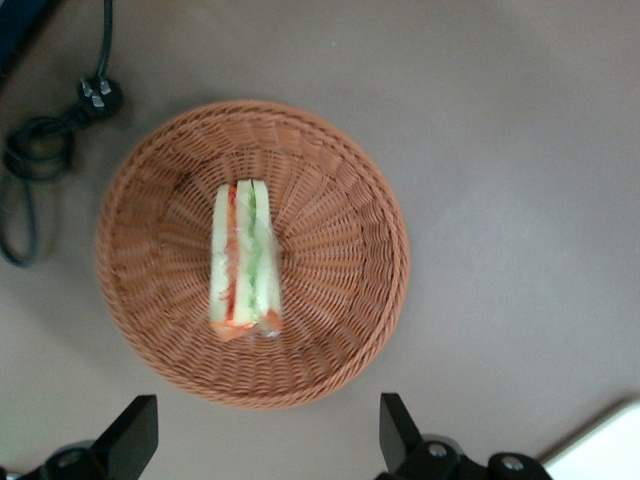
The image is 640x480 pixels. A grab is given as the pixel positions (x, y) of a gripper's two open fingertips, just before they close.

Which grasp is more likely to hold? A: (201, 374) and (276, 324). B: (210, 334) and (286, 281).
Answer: B

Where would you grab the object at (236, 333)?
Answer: [[202, 300], [283, 288]]

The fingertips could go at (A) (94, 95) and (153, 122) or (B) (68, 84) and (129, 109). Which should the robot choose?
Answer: B

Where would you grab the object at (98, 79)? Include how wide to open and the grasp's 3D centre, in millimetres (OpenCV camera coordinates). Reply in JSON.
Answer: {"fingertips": [[74, 87], [123, 107]], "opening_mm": 50, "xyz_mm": [-217, -143, 374]}

